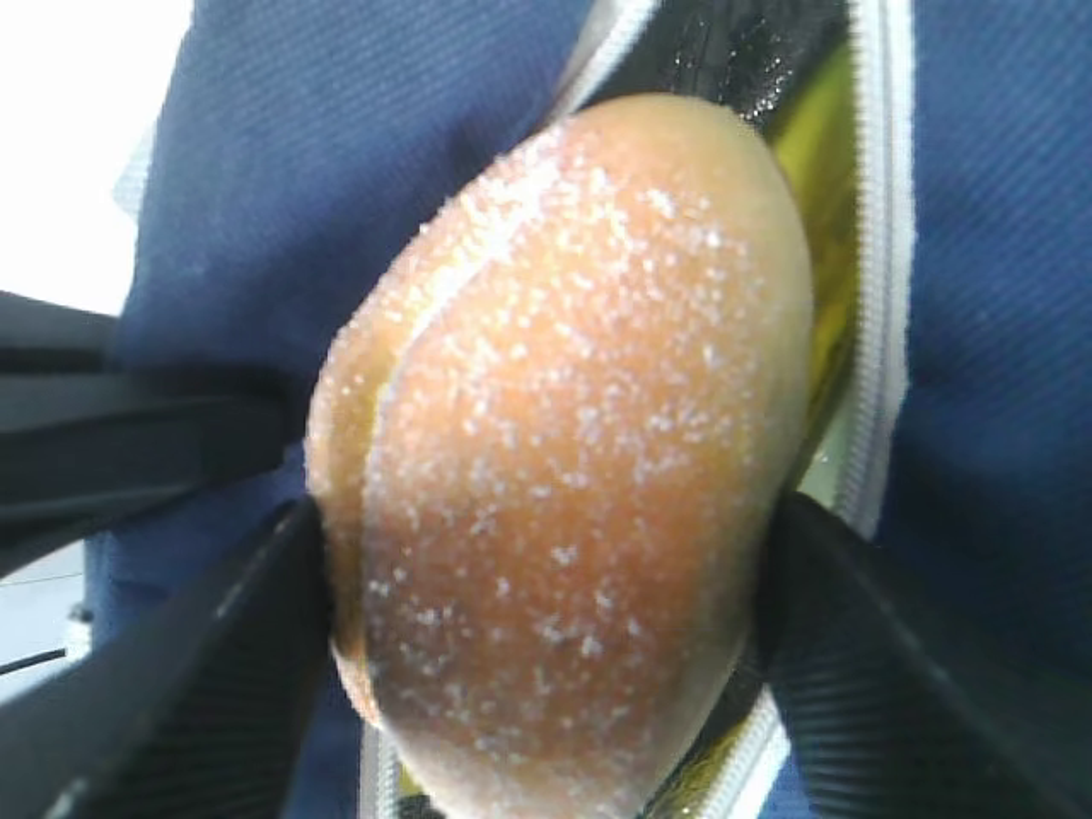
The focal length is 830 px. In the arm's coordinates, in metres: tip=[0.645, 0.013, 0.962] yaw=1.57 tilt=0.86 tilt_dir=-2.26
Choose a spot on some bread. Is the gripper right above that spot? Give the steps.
Bread: pixel (563, 463)
Going straight down, the gripper lands at: (542, 554)
Offset right in the picture ~ 0.022 m
Offset up in the picture ~ 0.014 m
Picture right, in the arm's axes = (cos(yaw), sin(yaw)) = (cos(1.57), sin(1.57)) = (0.001, 1.000)
Picture up, in the arm's axes = (-sin(yaw), cos(yaw)) = (-1.000, 0.001)
Move = offset right * picture right + offset up * picture up = 0.022 * (0.001, 1.000) + 0.014 * (-1.000, 0.001) = (-0.014, 0.022) m
Goal = tip + move = (0.645, 0.013) + (-0.014, 0.022) = (0.631, 0.035) m
Length of the move = sqrt((-0.014)**2 + 0.022**2) = 0.026 m
Lined up (within 0.02 m)? 0.026 >= 0.02, so no
